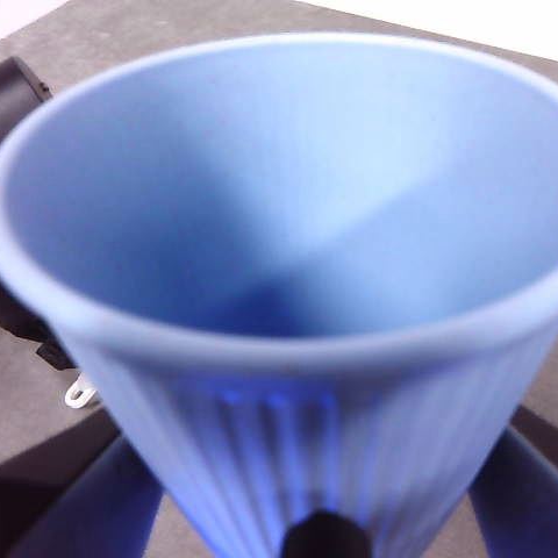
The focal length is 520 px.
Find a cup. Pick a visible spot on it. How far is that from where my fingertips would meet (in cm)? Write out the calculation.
Where the fingertips would meet: at (316, 378), depth: about 13.4 cm
Cup: at (312, 252), depth: about 12.5 cm
Forward = object depth - fingertip depth = 12.5 - 13.4 = -0.9 cm
Right of the fingertips: about -0.1 cm
Down from the fingertips: about -3.2 cm
Total distance = sqrt(forward^2 + right^2 + down^2) = sqrt((-0.9)^2 + (-0.1)^2 + (-3.2)^2) = 3.3 cm
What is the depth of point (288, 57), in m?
0.102
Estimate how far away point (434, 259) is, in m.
0.111
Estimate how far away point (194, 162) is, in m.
0.106
